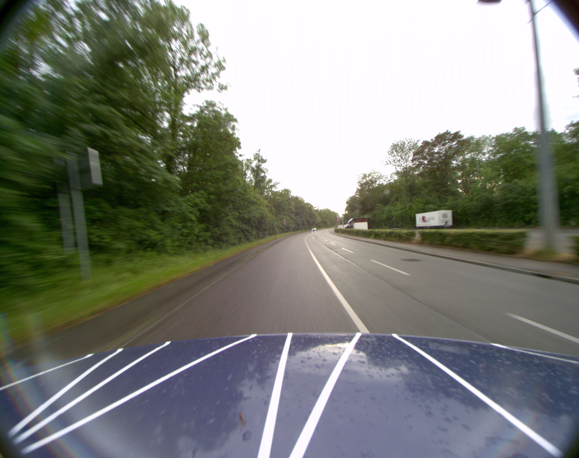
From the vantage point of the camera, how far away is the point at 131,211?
1039 cm

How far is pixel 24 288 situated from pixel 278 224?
1673 inches

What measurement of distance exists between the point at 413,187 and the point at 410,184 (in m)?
1.17

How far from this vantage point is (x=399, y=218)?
42276 millimetres

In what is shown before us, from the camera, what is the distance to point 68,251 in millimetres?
6861

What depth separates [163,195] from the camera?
36.7ft

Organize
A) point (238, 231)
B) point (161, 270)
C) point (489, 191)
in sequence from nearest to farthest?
point (161, 270) < point (238, 231) < point (489, 191)

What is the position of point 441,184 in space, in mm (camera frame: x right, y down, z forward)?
(27147, -8350, 36643)

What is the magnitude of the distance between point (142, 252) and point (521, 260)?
50.8 feet

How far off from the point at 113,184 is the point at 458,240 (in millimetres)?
15593

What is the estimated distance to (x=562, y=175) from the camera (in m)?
18.2

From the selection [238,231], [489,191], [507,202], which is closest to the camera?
[238,231]

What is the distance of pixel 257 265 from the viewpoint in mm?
9595

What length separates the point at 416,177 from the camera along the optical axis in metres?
46.4

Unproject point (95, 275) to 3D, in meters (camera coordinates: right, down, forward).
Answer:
(-6.13, 1.39, 6.38)

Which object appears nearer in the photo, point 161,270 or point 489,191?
point 161,270

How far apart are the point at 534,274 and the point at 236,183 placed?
1395 centimetres

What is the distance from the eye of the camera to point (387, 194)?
192ft

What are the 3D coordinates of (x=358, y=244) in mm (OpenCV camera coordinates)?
(5912, 1192, 17736)

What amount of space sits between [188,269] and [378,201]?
6281 cm

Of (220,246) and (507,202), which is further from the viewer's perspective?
(507,202)

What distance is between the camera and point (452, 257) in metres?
9.19
